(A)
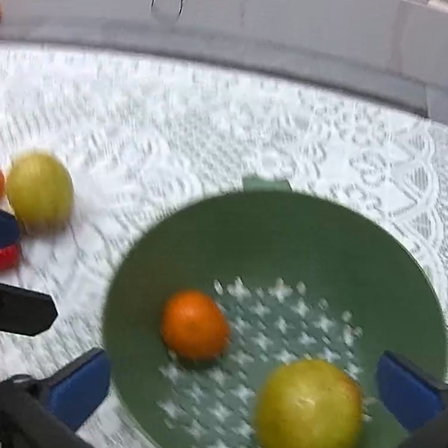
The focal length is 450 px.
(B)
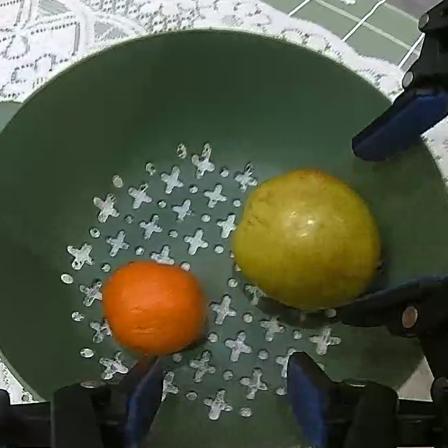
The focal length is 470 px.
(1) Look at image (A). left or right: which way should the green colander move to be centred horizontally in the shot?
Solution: left
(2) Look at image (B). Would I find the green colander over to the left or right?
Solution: left
